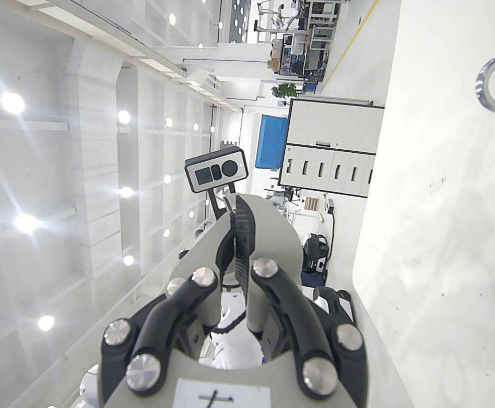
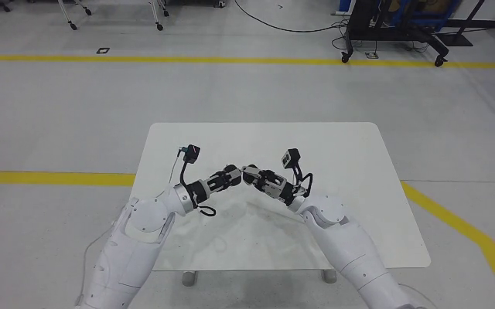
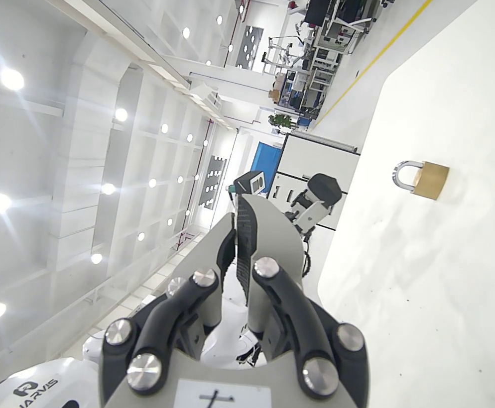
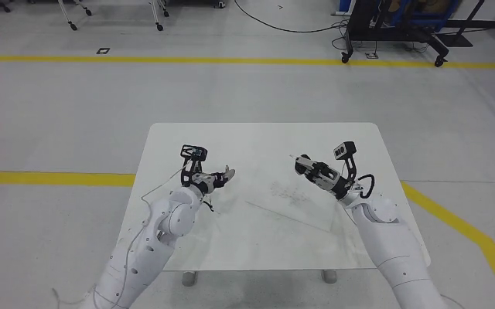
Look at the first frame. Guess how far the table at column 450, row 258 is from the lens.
0.25m.

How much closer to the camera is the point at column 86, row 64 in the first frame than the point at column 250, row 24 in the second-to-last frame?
3.10m.

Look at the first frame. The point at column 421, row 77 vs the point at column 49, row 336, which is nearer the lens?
The point at column 421, row 77.

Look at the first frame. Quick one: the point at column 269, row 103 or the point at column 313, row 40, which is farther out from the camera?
The point at column 269, row 103.

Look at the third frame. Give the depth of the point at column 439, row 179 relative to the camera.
0.31m.

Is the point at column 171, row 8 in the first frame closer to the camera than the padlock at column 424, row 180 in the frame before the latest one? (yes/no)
No.

